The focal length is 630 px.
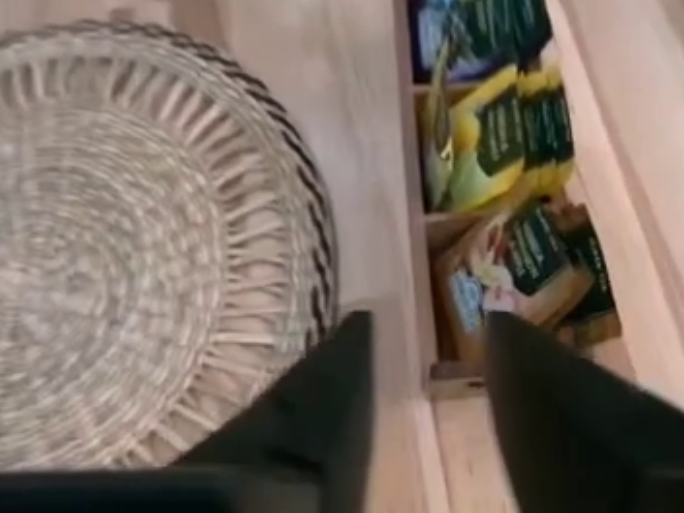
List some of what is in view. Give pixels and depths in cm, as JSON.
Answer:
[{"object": "tea sachets", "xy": [510, 130], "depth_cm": 30.2}]

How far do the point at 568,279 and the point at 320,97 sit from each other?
0.210 meters

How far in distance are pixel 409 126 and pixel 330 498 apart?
31.4 centimetres

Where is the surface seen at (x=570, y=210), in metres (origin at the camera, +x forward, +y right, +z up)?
(0.283, 0.105, 0.021)

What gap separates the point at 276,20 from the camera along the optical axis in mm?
431

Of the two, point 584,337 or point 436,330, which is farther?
point 436,330

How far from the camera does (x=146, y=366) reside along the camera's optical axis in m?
0.350

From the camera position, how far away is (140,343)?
13.99 inches

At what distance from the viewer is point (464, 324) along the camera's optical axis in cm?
29.9

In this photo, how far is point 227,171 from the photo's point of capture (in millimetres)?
388

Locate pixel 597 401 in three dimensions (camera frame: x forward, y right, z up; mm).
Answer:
(70, 29, -16)

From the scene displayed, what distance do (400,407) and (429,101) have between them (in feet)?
0.537

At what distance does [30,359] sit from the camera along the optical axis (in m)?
0.362

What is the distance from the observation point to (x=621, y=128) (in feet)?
1.186

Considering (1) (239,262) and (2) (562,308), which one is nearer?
(2) (562,308)

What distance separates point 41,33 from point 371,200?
27.8 cm

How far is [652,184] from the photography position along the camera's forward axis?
345 mm
